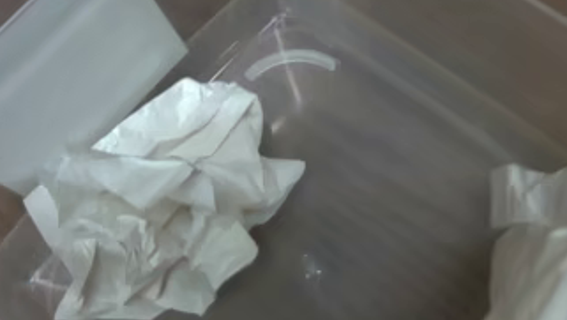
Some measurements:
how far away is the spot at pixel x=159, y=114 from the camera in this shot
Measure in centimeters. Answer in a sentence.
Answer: The distance between the lens and the spot at pixel x=159, y=114 is 23.1 centimetres.
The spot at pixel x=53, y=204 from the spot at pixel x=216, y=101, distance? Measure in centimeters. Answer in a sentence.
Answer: In the real scene, the spot at pixel x=53, y=204 and the spot at pixel x=216, y=101 are separated by 6.8 centimetres, point to point.
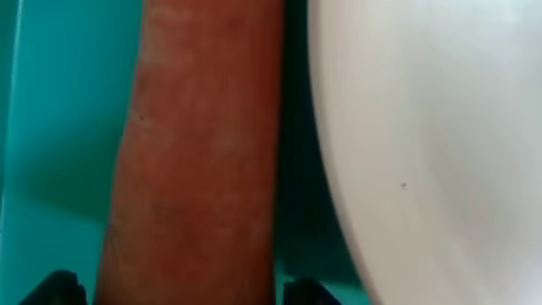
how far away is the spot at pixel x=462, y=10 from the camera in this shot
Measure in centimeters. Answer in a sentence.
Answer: The distance between the lens and the spot at pixel x=462, y=10 is 9.0 centimetres.
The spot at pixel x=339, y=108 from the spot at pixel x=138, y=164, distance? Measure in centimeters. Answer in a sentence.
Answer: In the real scene, the spot at pixel x=339, y=108 and the spot at pixel x=138, y=164 are separated by 2.8 centimetres, point to point.
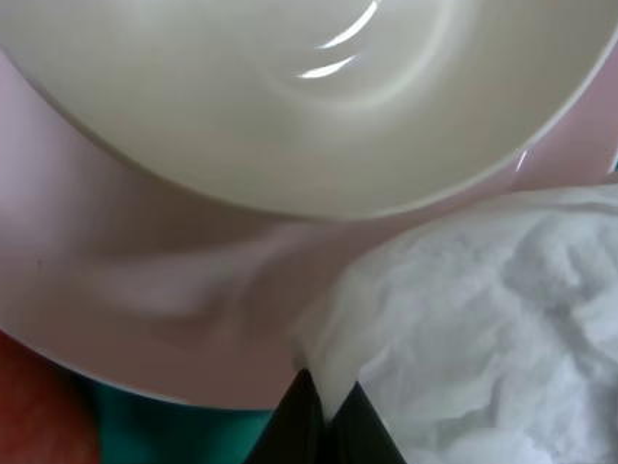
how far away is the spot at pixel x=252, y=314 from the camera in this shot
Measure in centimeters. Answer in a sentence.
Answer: The distance between the lens and the spot at pixel x=252, y=314 is 13.1 centimetres.
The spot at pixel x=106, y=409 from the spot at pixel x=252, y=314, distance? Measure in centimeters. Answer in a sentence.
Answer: In the real scene, the spot at pixel x=106, y=409 and the spot at pixel x=252, y=314 are separated by 5.1 centimetres, point to point.
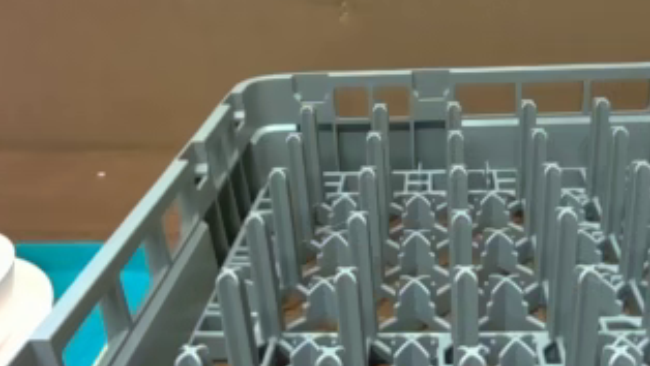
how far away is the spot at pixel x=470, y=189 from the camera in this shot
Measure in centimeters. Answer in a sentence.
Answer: The distance between the lens and the spot at pixel x=470, y=189 is 52.3 centimetres.
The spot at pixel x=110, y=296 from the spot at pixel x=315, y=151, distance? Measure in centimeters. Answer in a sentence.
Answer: In the real scene, the spot at pixel x=110, y=296 and the spot at pixel x=315, y=151 are separated by 24.8 centimetres, point to point.
